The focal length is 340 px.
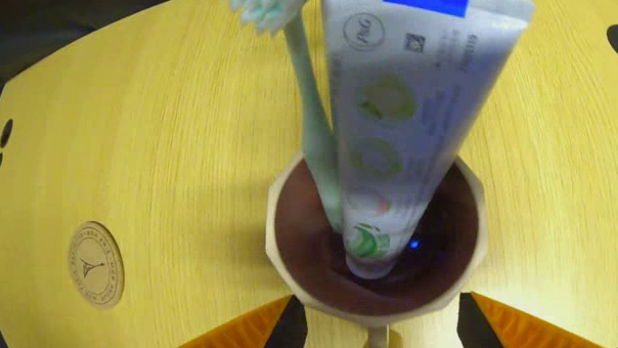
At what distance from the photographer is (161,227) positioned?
0.244m

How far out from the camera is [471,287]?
17.8 centimetres

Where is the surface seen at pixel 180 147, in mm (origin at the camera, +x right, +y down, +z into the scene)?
(-107, -22, 256)

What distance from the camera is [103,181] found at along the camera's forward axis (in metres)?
0.274

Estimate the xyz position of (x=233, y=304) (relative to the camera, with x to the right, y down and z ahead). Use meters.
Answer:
(-0.058, 0.105, 0.215)

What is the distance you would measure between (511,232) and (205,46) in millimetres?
310

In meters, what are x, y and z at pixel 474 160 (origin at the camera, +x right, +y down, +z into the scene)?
(0.108, -0.009, 0.195)

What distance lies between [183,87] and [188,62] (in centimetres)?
3.0

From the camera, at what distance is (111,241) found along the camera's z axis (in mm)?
257

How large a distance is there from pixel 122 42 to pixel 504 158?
42.7 centimetres

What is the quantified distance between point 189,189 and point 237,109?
80mm

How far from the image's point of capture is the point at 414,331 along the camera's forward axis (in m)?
0.180

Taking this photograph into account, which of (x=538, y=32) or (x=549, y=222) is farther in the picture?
(x=538, y=32)

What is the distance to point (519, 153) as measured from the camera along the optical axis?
0.187m

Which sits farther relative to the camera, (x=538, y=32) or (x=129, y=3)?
(x=129, y=3)

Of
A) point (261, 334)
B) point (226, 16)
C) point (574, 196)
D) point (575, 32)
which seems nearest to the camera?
point (261, 334)

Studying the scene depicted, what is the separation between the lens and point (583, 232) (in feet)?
0.527

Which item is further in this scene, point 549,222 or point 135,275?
point 135,275

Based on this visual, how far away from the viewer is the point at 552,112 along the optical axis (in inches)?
7.29

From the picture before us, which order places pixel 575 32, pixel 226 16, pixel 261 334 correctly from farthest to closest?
pixel 226 16, pixel 575 32, pixel 261 334

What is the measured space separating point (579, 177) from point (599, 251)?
63 millimetres

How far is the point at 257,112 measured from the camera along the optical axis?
24.5cm

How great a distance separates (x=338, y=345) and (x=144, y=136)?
0.247m
